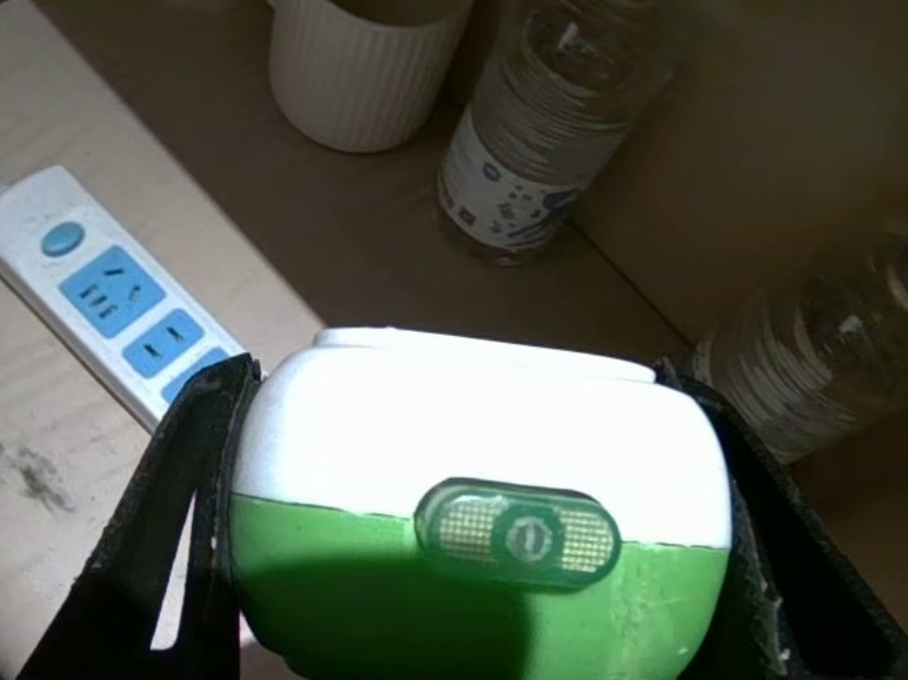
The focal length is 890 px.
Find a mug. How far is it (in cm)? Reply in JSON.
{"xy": [358, 25], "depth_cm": 39.3}
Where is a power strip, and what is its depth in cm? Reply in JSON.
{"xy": [97, 287], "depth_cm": 39.1}
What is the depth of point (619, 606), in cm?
7.6
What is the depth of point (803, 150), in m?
0.347
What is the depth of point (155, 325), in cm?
38.9
